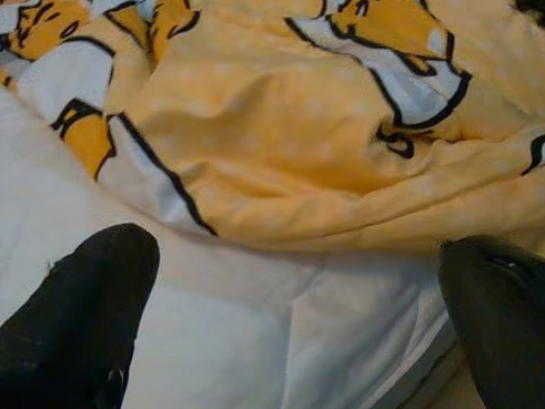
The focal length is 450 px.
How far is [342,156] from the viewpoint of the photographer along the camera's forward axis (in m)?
0.273

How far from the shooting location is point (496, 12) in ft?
1.196

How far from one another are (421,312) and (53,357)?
0.302 m

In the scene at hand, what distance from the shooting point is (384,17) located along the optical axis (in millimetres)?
371

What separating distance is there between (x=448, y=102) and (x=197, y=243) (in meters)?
0.184

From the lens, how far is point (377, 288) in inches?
12.21

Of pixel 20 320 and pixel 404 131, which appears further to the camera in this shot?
pixel 404 131

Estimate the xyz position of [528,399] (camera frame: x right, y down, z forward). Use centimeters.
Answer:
(3.9, 3.0, 7.0)

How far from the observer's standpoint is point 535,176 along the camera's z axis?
0.863 ft

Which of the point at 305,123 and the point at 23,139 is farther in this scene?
the point at 23,139

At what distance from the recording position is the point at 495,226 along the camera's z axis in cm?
25.9

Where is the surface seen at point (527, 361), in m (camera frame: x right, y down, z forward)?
(0.039, 0.024, 0.071)

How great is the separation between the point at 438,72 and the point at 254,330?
19.8cm

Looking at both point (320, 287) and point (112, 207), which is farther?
point (112, 207)

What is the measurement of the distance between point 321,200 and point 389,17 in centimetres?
18.8

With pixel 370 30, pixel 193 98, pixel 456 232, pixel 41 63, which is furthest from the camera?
pixel 41 63

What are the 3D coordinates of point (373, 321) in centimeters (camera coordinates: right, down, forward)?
(6.7, 7.9, 30.7)

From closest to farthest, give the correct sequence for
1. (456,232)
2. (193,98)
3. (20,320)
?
(20,320) → (456,232) → (193,98)

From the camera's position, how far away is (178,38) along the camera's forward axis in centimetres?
37.5

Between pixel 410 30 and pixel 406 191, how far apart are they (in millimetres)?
166

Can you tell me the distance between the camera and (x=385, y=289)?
1.024ft

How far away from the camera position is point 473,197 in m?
0.257
